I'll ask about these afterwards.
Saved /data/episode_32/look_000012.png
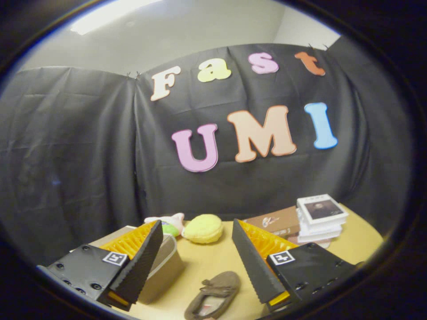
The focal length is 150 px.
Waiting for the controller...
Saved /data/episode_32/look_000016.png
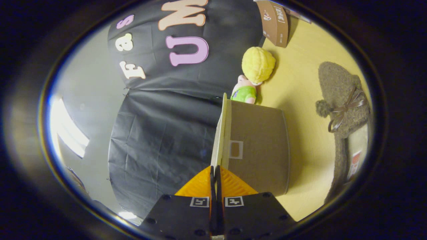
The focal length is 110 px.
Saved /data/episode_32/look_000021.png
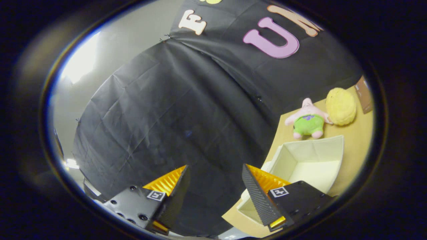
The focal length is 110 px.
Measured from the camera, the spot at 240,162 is 27.9 inches away.
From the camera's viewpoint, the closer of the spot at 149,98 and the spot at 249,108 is the spot at 149,98.
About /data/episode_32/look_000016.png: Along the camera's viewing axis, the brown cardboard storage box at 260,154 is 7.9 inches out.
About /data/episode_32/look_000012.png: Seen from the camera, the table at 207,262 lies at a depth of 14.7 inches.
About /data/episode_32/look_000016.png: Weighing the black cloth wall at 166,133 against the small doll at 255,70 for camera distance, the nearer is the small doll.
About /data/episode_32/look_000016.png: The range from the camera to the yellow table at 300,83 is 7.9 inches.
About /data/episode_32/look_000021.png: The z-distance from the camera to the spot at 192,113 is 26.8 inches.
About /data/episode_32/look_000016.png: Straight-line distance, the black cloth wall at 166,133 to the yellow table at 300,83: 37.3 inches.
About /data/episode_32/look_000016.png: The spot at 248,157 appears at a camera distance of 7.6 inches.
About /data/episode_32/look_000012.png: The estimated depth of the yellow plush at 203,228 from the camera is 19.7 inches.
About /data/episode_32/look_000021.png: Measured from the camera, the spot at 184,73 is 27.5 inches away.
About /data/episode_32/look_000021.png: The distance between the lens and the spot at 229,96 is 29.7 inches.
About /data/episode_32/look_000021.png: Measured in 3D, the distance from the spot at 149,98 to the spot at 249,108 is 27.7 inches.
